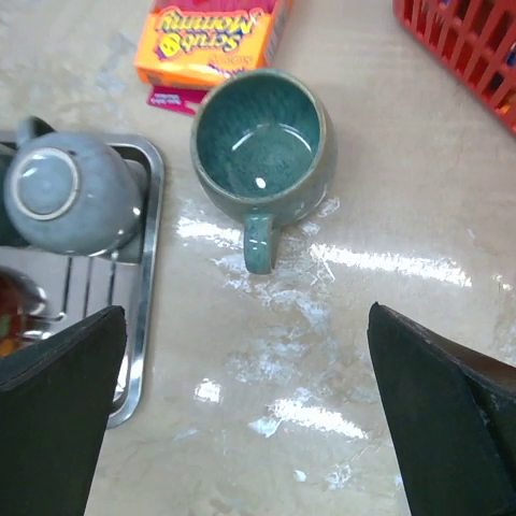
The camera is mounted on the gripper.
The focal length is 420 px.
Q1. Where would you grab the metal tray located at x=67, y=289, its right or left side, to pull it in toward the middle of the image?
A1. right

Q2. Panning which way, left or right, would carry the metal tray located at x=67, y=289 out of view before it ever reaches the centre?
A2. right

